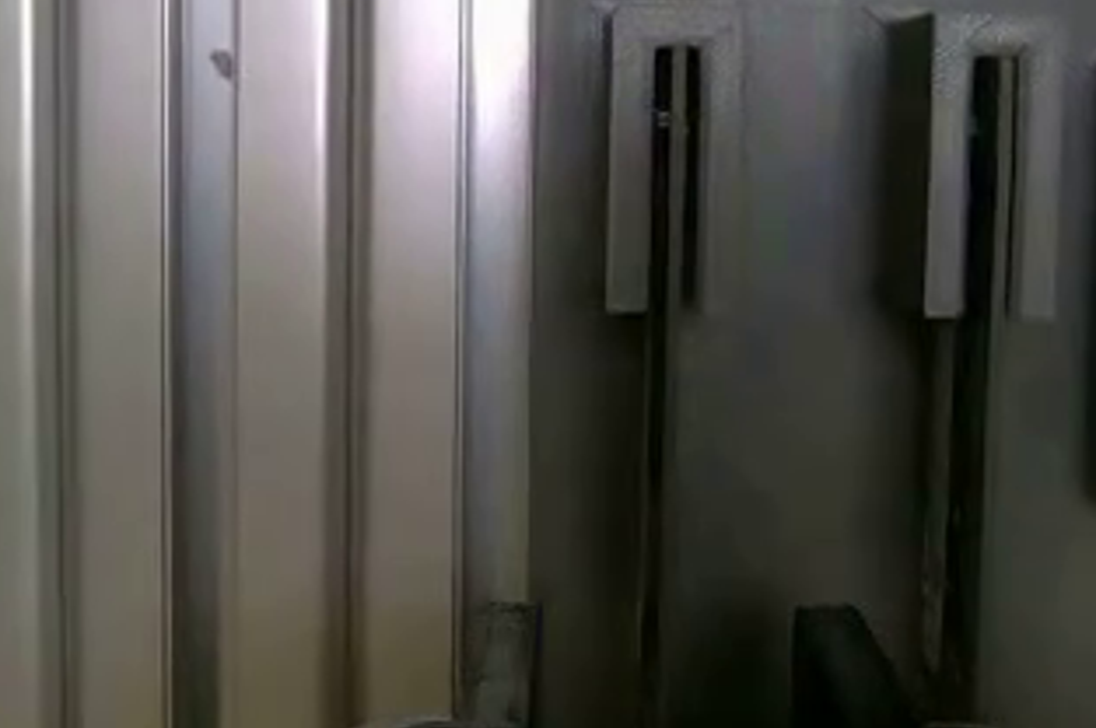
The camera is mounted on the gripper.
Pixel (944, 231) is 3.0 centimeters above the table.
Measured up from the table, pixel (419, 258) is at 0.0 centimeters.
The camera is 18.8 centimeters above the table.
